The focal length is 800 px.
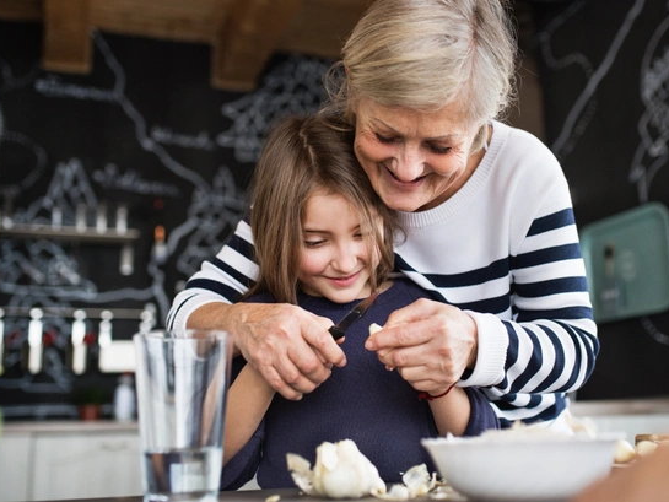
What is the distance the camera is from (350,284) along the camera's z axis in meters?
1.04

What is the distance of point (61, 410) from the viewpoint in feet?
12.7

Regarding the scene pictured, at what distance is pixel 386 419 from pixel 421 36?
1.55 ft

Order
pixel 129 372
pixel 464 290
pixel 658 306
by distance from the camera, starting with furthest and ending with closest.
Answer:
pixel 129 372 → pixel 658 306 → pixel 464 290

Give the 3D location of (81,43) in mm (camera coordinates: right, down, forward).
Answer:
(-1233, -1013, 3967)

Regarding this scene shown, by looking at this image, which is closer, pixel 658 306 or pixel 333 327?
pixel 333 327

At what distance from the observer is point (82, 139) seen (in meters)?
4.15

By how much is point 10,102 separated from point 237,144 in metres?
1.14

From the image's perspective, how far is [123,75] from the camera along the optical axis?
4292 millimetres

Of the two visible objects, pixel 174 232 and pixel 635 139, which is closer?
pixel 635 139

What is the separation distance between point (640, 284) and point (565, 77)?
1167 millimetres

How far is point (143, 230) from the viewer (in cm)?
413

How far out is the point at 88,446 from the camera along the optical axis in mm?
3209

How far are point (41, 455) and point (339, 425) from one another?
256 centimetres

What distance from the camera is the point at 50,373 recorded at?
388cm

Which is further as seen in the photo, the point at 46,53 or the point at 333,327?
the point at 46,53

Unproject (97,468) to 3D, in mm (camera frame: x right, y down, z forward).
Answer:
(-932, 857, 3199)

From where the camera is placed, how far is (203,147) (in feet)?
14.2

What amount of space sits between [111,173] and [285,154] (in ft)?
10.7

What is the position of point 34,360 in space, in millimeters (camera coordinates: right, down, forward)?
(-1400, 512, 3813)

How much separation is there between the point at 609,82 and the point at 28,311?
2846 mm

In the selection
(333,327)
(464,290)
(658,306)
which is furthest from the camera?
(658,306)

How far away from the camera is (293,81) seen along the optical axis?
4.49 meters
